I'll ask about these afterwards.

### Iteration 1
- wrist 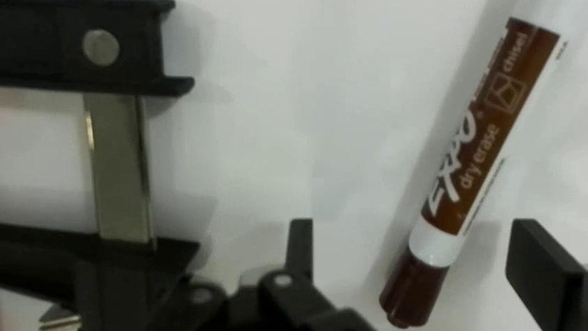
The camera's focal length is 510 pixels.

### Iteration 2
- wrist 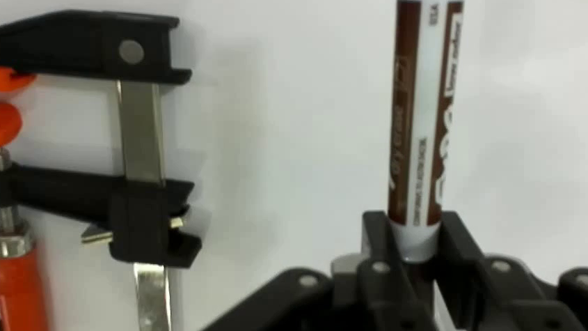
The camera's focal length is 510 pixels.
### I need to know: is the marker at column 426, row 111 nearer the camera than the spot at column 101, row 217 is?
Yes.

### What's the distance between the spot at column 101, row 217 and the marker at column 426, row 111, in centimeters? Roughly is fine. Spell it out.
Eighteen centimetres.

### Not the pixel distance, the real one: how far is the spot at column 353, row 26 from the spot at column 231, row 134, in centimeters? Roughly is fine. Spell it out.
Seven centimetres.

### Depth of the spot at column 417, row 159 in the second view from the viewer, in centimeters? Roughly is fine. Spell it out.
Fourteen centimetres.

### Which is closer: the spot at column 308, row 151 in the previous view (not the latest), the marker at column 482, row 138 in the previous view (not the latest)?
The marker at column 482, row 138 in the previous view (not the latest).

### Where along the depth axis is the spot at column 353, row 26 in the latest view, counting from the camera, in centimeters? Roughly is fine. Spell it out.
Twenty-two centimetres.

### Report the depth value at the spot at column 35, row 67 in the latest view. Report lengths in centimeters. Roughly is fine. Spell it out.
Twenty-two centimetres.

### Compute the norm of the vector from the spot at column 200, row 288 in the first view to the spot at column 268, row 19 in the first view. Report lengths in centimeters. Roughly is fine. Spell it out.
Eight centimetres.

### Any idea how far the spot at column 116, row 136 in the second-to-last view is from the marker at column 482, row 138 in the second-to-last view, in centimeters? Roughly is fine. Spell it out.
Ten centimetres.

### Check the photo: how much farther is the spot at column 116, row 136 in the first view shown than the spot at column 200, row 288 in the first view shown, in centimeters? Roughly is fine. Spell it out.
Four centimetres.

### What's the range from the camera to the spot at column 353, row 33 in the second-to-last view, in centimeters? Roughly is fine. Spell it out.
Fifteen centimetres.

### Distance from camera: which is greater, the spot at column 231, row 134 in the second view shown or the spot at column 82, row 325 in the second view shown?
The spot at column 82, row 325 in the second view shown.

